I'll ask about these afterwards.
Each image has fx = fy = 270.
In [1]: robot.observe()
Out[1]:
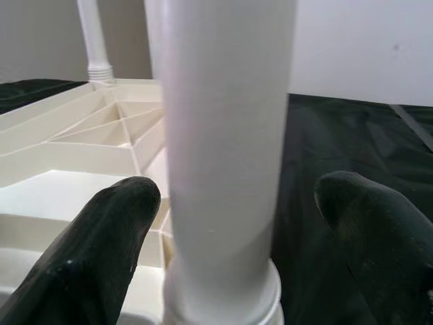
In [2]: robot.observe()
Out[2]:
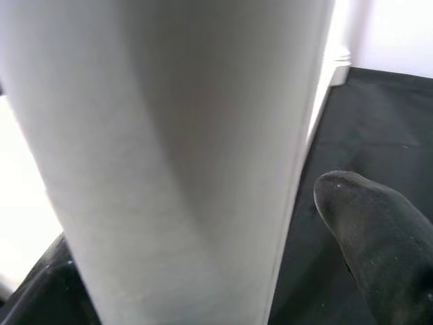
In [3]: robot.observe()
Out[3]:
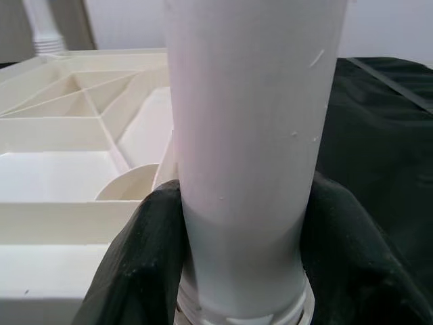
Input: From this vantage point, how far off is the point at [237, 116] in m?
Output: 0.055 metres.
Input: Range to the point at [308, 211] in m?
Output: 0.073 metres.
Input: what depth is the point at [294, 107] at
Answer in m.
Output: 0.055 metres.
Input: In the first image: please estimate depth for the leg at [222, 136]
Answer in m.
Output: 0.074 metres.
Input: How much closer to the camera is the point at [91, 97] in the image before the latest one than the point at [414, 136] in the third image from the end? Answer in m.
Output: 0.370 metres.
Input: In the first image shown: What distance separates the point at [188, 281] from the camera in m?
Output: 0.099 metres.
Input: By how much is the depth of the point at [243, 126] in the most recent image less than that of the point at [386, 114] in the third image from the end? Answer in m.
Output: 0.443 metres.
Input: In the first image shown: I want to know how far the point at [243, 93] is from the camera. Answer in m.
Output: 0.070 metres.
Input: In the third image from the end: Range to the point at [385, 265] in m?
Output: 0.063 metres.
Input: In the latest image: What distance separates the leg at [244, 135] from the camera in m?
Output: 0.056 metres.
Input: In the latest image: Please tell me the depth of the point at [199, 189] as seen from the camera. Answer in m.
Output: 0.065 metres.
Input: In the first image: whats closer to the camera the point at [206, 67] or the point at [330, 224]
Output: The point at [206, 67].
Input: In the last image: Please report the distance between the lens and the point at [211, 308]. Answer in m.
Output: 0.081 metres.
